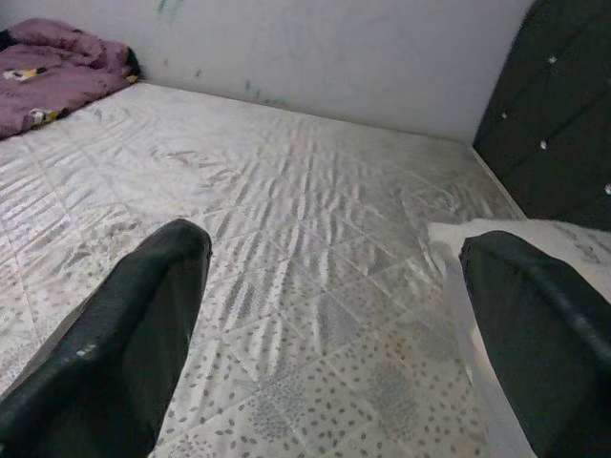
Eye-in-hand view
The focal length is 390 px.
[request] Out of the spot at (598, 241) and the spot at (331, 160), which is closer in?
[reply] The spot at (598, 241) sits closer.
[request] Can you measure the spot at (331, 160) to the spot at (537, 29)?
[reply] approx 71.8cm
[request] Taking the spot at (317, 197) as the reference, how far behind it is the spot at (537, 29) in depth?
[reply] It's 20.2cm deeper.
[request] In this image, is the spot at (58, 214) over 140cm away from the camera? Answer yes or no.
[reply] No
